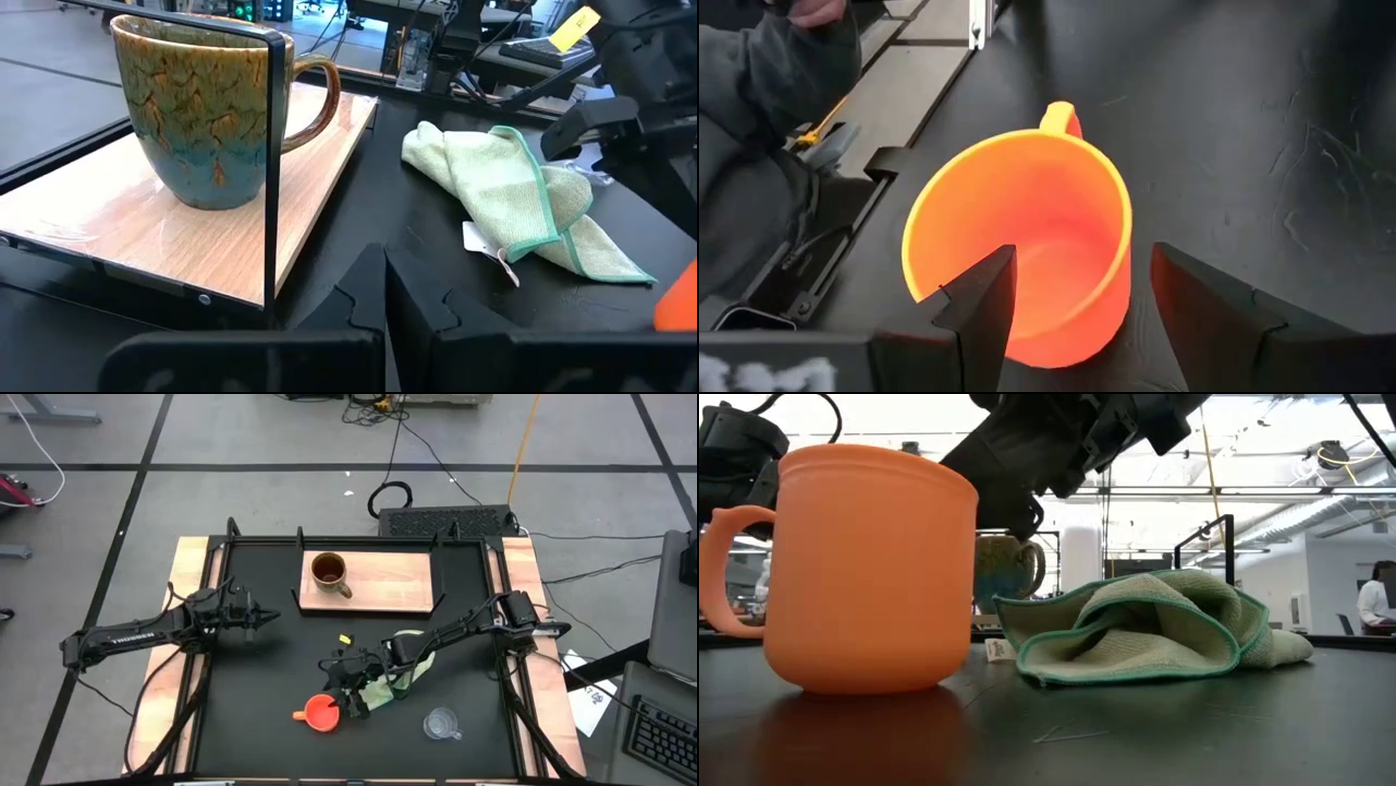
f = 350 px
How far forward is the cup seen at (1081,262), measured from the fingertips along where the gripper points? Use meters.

The approach depth from the fingertips to the cup seen at (1081,262) is about 0.080 m.

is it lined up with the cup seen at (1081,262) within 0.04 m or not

no

